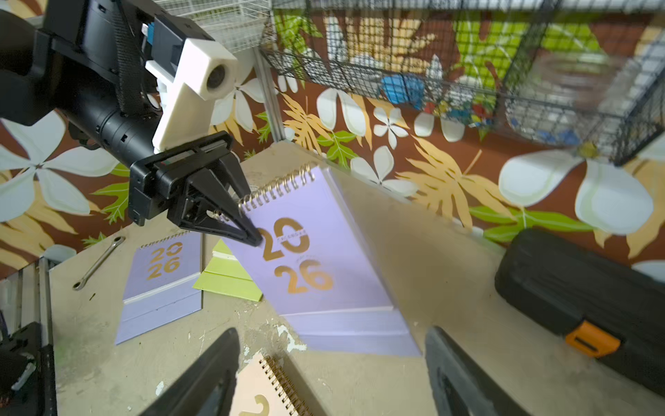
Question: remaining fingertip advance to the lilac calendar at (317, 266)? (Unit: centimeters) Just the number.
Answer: 13

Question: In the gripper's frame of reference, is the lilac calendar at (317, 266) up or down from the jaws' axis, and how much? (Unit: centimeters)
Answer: 7 down

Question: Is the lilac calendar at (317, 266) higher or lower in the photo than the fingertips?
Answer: higher

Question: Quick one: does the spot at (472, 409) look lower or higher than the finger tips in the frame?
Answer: lower

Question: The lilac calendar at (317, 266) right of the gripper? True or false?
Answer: false

